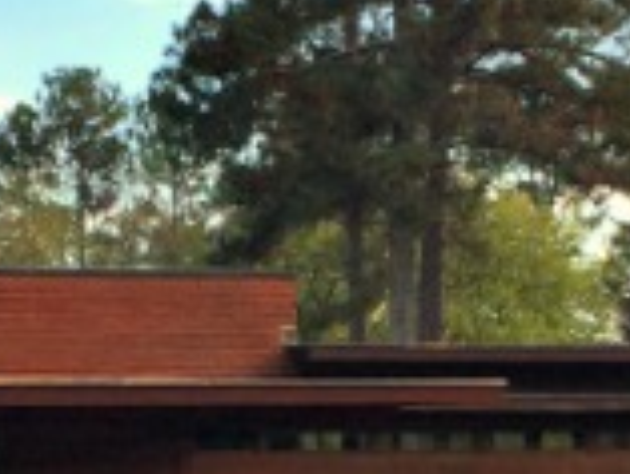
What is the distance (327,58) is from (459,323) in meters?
20.2

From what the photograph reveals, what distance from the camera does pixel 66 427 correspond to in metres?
18.8

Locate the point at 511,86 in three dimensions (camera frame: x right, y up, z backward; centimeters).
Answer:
(314, 241, -3708)

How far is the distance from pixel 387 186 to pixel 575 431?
48.0 feet

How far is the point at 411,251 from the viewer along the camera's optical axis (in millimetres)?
38177

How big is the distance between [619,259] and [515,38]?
21.9 m

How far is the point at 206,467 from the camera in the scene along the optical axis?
19.7 meters

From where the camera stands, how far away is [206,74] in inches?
1473

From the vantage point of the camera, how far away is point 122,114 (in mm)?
58138

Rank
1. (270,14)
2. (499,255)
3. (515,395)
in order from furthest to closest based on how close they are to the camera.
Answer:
(499,255) > (270,14) > (515,395)

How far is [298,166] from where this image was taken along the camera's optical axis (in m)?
36.3

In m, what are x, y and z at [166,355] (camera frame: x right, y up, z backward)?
(-1.42, -1.13, -21.79)

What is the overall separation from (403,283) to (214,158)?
377 cm

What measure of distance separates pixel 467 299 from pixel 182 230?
7.96 m

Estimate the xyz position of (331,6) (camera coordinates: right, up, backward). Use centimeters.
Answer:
(25, 368, -3676)

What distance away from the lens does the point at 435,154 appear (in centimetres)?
3560

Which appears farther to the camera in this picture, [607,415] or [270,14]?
[270,14]

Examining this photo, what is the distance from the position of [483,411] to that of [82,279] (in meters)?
3.98

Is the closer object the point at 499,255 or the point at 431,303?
the point at 431,303

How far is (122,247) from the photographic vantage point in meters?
59.7

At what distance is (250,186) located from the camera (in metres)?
37.1

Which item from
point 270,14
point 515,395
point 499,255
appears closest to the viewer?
point 515,395

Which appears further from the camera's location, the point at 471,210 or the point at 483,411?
the point at 471,210
